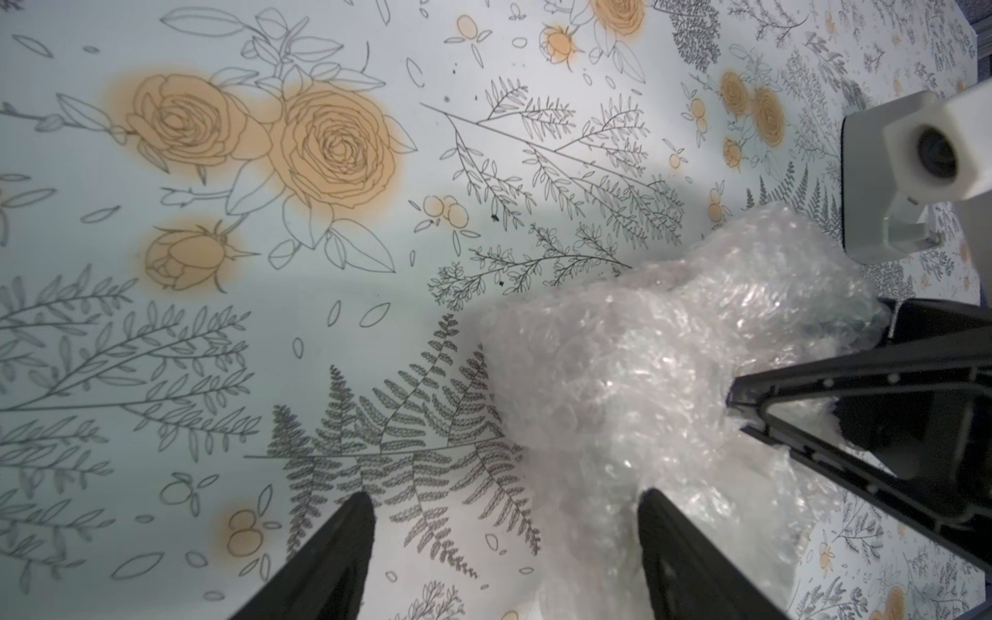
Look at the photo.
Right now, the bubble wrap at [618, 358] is 0.05 metres from the gripper tips.
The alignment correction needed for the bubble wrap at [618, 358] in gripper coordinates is 0.03 metres to the right and 0.03 metres up.
